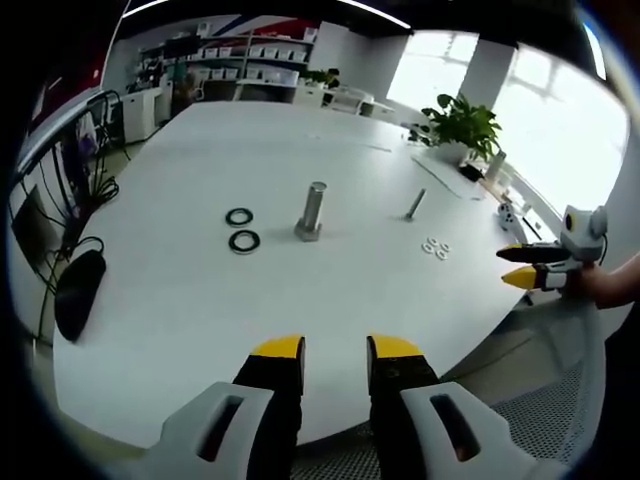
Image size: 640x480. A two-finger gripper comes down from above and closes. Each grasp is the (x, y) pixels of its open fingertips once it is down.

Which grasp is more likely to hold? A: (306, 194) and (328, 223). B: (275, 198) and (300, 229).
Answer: A

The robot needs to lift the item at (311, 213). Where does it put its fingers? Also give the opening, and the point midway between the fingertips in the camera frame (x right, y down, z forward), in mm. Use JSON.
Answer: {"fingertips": [[299, 196], [325, 223]], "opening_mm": 51, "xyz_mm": [-23, -38, 233]}

